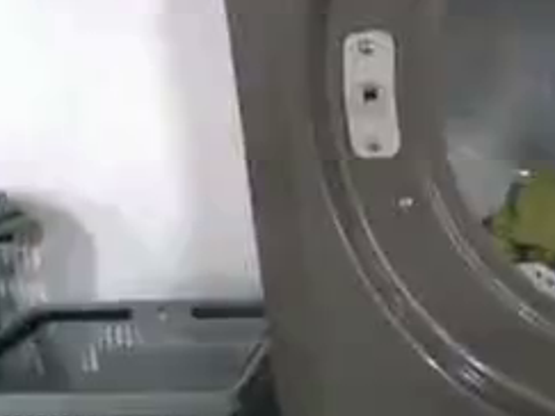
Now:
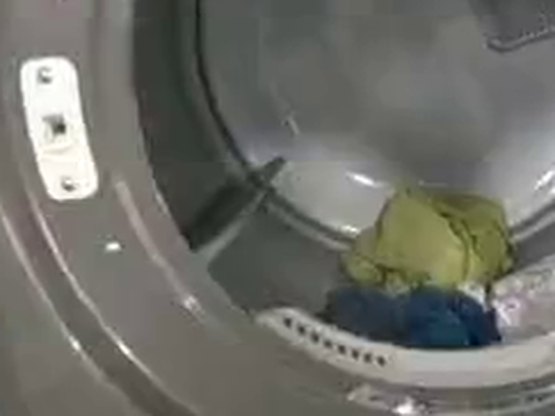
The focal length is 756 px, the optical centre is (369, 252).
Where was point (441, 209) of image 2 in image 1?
out of view
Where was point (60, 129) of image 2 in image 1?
[371, 95]
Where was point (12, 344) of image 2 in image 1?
[310, 293]
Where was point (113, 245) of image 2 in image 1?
[406, 201]
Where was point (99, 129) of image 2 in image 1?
[408, 96]
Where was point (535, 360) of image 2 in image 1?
out of view
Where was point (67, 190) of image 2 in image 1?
[373, 150]
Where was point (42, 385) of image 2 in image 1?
[331, 325]
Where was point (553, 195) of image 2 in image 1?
out of view
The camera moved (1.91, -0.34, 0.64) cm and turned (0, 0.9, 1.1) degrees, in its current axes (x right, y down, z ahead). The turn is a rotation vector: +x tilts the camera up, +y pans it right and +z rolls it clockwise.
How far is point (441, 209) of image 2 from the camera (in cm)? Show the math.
In image 1: out of view, so can't triangulate
Estimated depth ≈ 11.0 cm
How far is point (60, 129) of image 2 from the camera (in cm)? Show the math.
In image 1: (371, 95)
Lens distortion: small
With the camera's turn undone = (371, 95) rotated by (0, -0.9, -1.1) degrees = (356, 95)
Disparity in x = 356 - 60 = 296 px
Pixels from centre = 356 - 369 = -13 px
Depth = (focal length × move right - pixels from centre × move ahead) / disparity = (756 × 1.91 - (-13) × 0.64) / 296 = (1443.96 - (-8.32)) / 296 = 1452.28 / 296 = 4.9 cm
